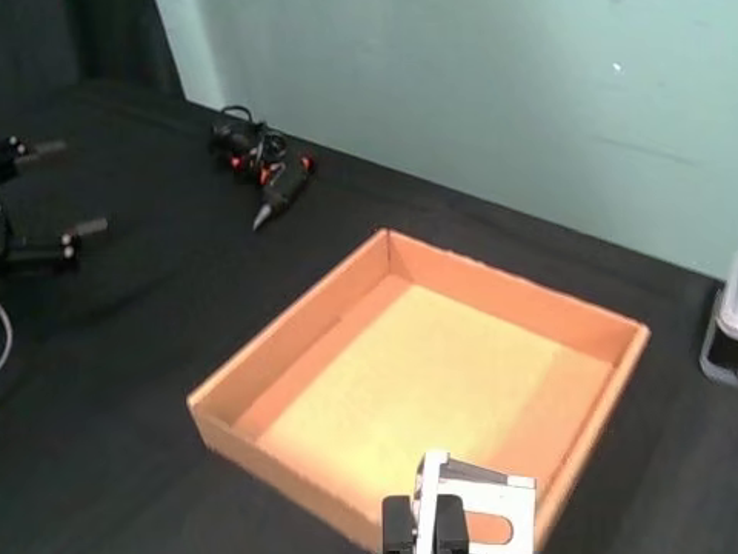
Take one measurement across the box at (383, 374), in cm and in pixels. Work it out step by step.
Real size ≈ 20.2 cm
Edges: (275, 319), (579, 475)
Size in pixels = sqrt((579 - 275)^2 + (475 - 319)^2) = 342 px
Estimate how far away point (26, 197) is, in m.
0.593
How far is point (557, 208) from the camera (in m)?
0.842
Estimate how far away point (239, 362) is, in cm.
36.5
